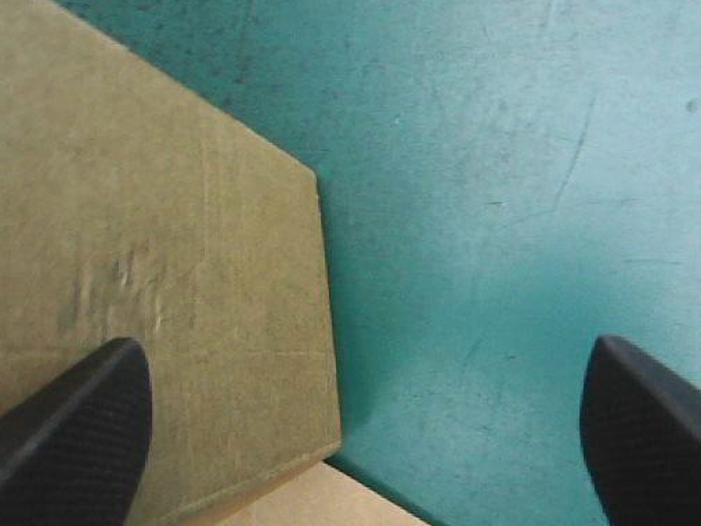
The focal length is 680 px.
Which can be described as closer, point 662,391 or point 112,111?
point 662,391

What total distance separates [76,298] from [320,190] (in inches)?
6.18

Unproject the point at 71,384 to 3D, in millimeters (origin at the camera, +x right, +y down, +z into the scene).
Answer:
(-40, 17, 102)

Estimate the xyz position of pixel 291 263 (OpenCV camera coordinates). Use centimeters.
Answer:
(-2.0, 0.0, 22.7)

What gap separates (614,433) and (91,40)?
120 millimetres

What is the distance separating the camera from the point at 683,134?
23.2cm

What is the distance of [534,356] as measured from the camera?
0.248m

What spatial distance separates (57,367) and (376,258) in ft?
0.528

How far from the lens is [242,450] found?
0.176 metres

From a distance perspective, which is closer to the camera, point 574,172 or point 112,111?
point 112,111

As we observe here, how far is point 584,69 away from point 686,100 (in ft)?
0.116

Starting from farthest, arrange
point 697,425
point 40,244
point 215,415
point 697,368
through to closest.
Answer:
1. point 697,368
2. point 215,415
3. point 40,244
4. point 697,425

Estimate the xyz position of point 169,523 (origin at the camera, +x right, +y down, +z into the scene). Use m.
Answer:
(-0.036, 0.051, 0.141)

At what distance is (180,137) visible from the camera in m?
0.164

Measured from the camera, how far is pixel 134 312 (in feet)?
0.453

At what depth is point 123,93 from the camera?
0.144 meters

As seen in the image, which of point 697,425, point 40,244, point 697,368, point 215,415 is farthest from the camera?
point 697,368

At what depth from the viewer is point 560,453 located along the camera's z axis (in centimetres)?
24.6

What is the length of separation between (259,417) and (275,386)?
15 mm

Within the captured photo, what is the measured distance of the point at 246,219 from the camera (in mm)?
196

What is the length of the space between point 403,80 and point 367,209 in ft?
0.171

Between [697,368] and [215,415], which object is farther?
[697,368]

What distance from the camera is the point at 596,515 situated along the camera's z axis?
0.243 metres
